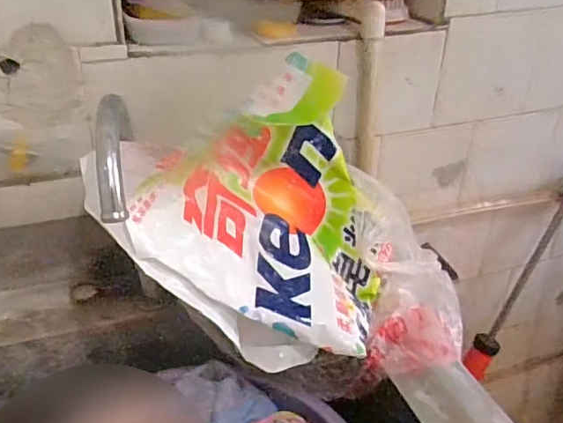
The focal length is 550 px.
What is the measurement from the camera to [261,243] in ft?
1.886

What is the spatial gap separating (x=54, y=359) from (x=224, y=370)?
0.625ft

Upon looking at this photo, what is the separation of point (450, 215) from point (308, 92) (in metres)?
0.394

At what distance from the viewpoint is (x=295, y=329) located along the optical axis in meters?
0.529

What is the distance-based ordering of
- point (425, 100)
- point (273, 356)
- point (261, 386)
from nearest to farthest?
1. point (273, 356)
2. point (261, 386)
3. point (425, 100)

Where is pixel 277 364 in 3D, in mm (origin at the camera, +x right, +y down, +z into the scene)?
(-5, 149, 538)

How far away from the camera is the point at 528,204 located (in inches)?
35.55

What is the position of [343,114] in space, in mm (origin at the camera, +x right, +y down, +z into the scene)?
(79, -125, 711)

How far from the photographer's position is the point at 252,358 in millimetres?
533

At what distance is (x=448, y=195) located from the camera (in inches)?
33.06

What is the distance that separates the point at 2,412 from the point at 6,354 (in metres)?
0.063

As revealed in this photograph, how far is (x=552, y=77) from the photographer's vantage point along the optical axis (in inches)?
30.73

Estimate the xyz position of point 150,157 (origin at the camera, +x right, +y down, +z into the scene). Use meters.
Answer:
(-0.131, -0.054, 0.546)

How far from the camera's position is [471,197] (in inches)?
33.41

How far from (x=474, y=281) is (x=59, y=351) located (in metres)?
0.669

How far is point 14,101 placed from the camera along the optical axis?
0.573 m

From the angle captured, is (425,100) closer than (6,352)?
No

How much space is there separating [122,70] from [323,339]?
1.162 feet

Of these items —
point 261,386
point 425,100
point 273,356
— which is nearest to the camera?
point 273,356

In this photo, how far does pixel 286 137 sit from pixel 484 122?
13.59 inches

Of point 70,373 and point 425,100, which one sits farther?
point 425,100

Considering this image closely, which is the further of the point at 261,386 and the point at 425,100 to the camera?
the point at 425,100

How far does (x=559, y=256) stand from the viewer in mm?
1017
